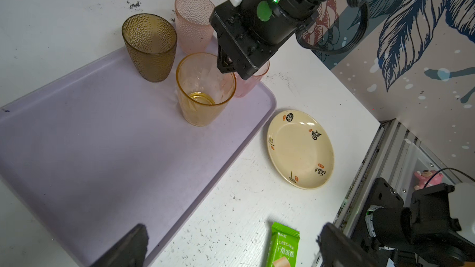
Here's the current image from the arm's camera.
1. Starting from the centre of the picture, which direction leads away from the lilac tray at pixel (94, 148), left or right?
right
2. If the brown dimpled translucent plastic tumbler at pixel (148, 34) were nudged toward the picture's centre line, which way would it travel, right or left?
right
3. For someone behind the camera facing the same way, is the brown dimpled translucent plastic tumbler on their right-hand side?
no
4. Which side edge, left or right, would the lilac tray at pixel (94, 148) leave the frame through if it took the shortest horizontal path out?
left
